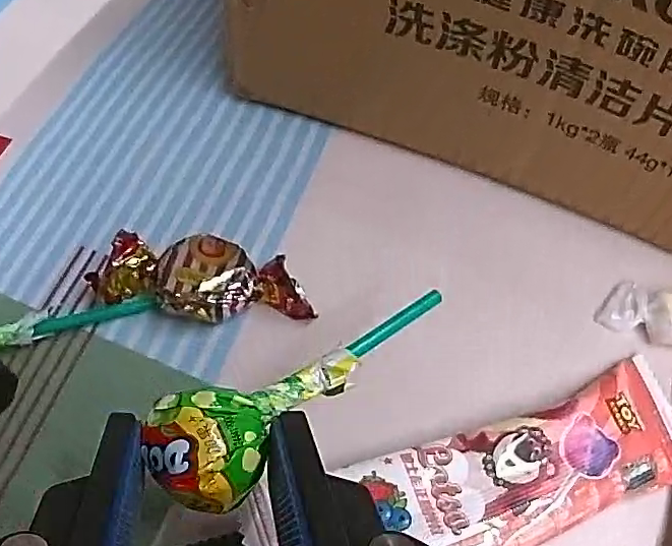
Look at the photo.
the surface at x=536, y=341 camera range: 18 cm.
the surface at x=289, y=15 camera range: 17 cm.
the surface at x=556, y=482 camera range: 14 cm.
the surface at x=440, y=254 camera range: 19 cm.
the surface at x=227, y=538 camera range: 14 cm.
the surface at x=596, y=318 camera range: 18 cm.
